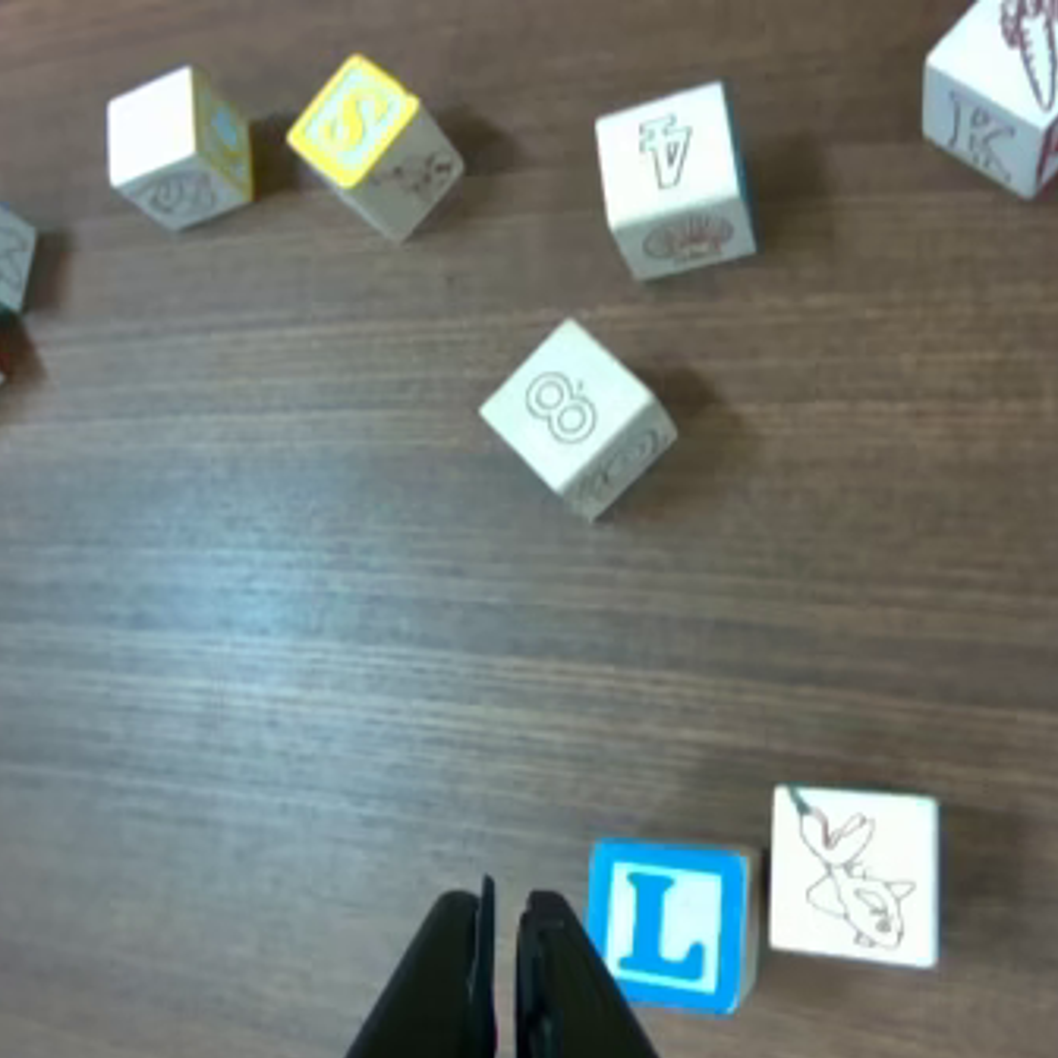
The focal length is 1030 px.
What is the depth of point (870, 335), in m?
0.238
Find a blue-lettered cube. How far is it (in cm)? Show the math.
Location: (678, 895)
Opposite edges: (668, 1006), (678, 846)
Span in pixels = √((678 - 668)² + (1006 - 846)²) = 160 px
True span ≈ 3.1 cm
Depth = focal length · true span / span in pixels = 1030 · 3.1 / 160 = 20.0 cm
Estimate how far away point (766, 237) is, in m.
0.252
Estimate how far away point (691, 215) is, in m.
0.232
